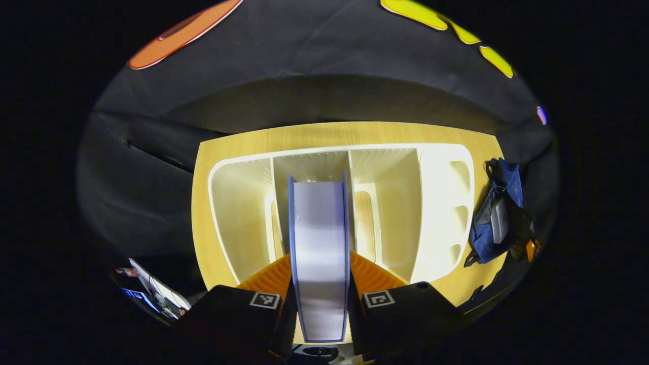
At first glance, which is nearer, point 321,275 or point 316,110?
point 321,275

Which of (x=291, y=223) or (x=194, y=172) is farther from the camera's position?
(x=194, y=172)

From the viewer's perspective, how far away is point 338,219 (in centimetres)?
11.3

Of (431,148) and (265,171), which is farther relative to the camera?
(265,171)

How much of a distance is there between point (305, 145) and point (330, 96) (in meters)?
0.134

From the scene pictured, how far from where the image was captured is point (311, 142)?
345 millimetres

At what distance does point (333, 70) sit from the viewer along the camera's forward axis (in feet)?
0.632

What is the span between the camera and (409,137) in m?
0.354

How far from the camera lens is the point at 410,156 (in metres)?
0.166

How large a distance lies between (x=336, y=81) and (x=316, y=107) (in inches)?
3.31

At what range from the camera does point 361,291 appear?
7.5 cm

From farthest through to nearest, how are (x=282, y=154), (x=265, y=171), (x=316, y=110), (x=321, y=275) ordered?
(x=316, y=110) → (x=265, y=171) → (x=282, y=154) → (x=321, y=275)

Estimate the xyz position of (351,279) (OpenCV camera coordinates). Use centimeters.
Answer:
(2.0, 7.7, 9.5)

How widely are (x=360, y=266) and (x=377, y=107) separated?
0.333 meters

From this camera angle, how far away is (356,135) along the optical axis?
0.350 meters

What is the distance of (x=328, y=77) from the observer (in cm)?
21.0

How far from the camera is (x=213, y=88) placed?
0.182 m

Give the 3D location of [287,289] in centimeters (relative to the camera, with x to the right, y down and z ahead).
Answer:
(-2.3, 7.5, 7.8)

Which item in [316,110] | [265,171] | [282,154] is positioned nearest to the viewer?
[282,154]

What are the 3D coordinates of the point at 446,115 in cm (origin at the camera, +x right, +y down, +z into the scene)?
(32.8, -20.8, 29.2)

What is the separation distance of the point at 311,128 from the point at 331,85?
0.138 meters

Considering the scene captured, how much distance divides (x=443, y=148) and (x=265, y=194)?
306 millimetres

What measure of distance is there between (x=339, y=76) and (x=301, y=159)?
0.614 ft
